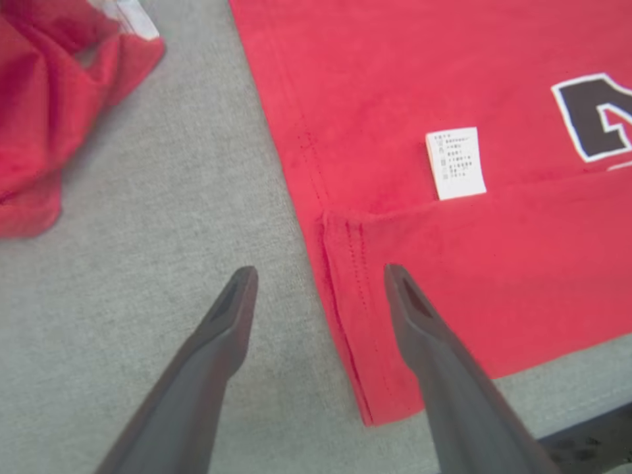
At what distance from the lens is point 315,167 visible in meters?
0.155

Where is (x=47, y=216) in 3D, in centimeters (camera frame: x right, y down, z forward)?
(-12.8, -1.0, 15.6)

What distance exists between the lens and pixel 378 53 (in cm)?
16.2

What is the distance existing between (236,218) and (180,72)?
0.084 metres

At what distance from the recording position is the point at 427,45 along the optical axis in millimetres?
161

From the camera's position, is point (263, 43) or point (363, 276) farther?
point (263, 43)

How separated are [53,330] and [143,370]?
0.157 ft

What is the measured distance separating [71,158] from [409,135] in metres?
0.168

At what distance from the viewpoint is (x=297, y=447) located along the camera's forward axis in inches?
5.82

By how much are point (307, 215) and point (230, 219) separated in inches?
1.45

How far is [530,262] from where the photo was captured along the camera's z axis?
14.3 cm

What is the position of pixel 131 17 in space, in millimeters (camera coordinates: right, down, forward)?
(-97, -115, 167)

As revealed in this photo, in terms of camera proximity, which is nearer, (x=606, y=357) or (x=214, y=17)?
(x=606, y=357)

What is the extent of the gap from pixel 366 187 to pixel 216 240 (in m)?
0.075

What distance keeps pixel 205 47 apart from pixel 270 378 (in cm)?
17.0

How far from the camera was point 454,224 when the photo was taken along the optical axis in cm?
14.5

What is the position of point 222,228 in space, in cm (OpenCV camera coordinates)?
(-4.4, -0.4, 15.7)

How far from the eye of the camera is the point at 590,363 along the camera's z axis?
149 millimetres

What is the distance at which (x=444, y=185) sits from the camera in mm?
149

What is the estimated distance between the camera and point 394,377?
14.5 cm
